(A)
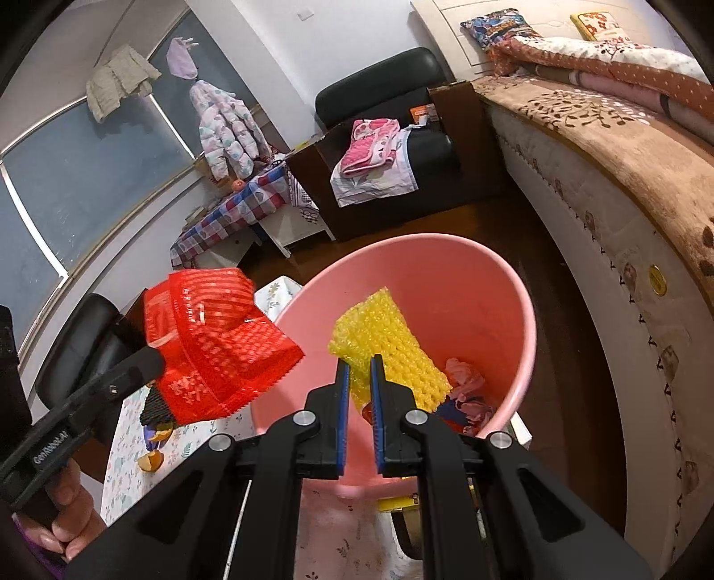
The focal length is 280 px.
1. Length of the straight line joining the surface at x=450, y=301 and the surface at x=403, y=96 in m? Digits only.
1.456
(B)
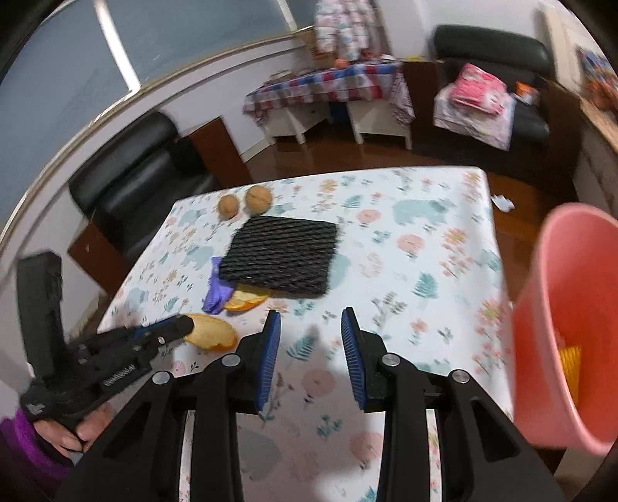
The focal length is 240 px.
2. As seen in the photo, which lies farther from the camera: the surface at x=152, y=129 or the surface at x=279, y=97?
surface at x=279, y=97
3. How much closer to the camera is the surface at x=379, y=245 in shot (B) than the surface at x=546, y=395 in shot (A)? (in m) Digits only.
0.276
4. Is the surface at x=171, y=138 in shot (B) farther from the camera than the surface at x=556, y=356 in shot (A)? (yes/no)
Yes
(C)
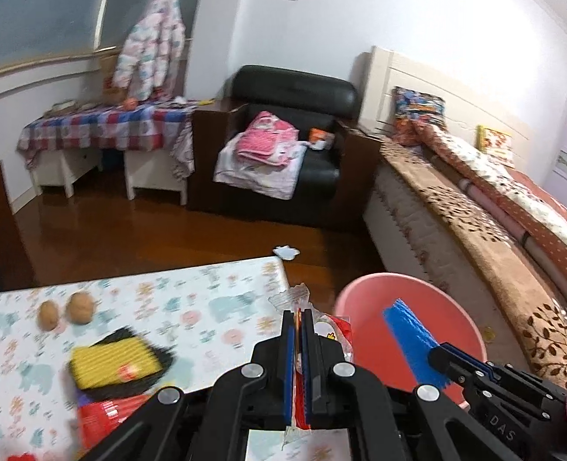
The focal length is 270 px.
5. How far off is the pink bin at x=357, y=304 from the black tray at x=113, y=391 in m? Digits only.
0.316
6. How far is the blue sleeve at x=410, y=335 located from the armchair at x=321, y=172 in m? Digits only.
1.120
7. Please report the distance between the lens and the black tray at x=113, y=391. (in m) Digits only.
0.159
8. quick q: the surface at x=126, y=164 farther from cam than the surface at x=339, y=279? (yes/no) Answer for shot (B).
Yes
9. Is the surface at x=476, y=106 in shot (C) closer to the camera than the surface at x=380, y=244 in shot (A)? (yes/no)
No
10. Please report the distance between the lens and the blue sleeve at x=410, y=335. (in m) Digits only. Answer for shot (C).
0.195
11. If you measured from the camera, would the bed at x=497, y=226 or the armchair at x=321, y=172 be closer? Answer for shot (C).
bed
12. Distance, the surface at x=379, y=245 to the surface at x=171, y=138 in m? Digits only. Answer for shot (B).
1.474
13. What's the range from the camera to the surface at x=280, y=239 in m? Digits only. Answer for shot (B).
0.215
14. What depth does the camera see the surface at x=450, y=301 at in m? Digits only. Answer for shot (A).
0.270
